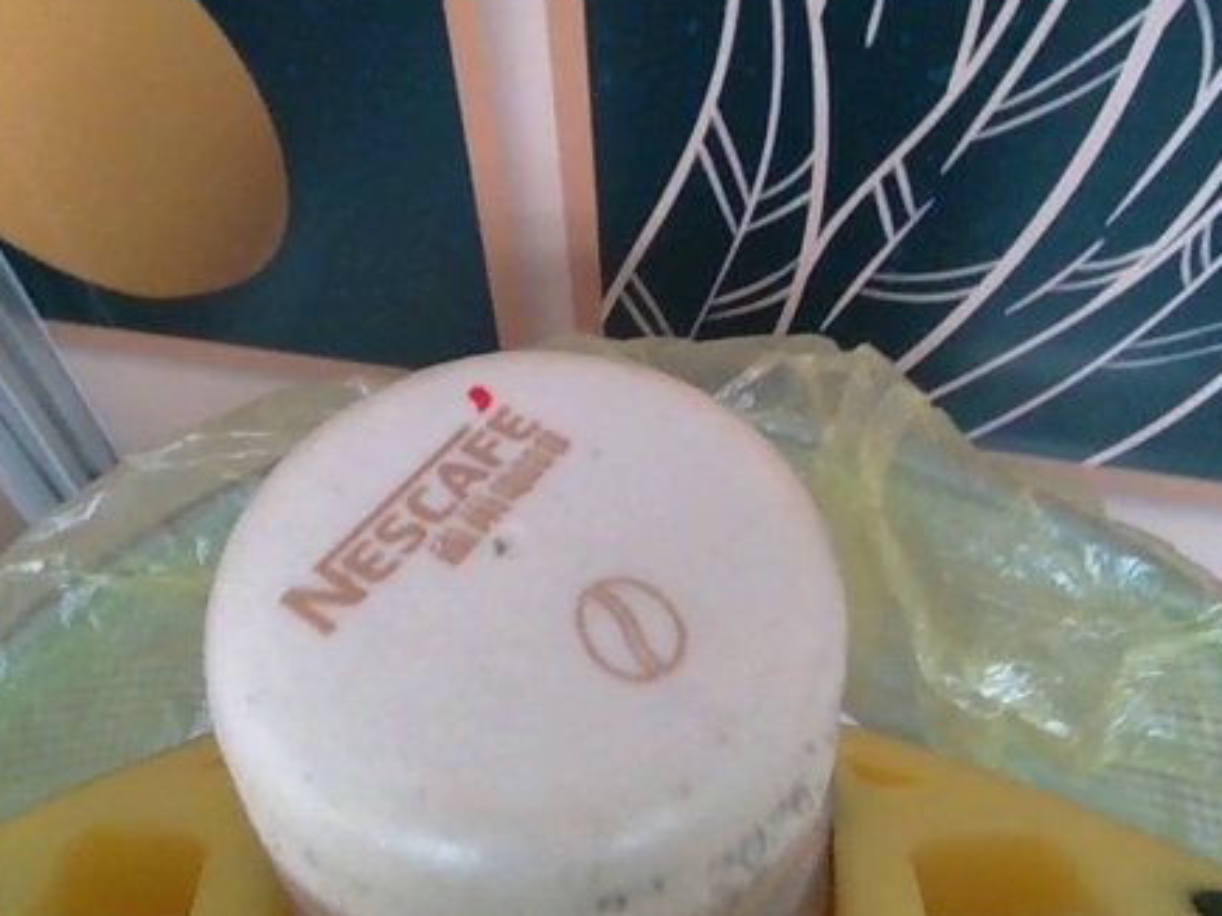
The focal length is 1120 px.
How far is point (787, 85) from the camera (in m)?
0.312
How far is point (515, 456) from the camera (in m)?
0.071
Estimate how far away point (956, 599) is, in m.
0.195
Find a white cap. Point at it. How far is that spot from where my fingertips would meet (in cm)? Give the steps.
Where the fingertips would meet: at (553, 773), depth ≈ 9.4 cm
White cap: at (526, 630), depth ≈ 6.1 cm
Forward = object depth - fingertip depth = 6.1 - 9.4 = -3.3 cm
Right of the fingertips ≈ -0.2 cm
Down from the fingertips ≈ -2.0 cm
Straight-line distance = √(forward² + right² + down²) = √((-3.3)² + (-0.2)² + (-2.0)²) = 3.9 cm
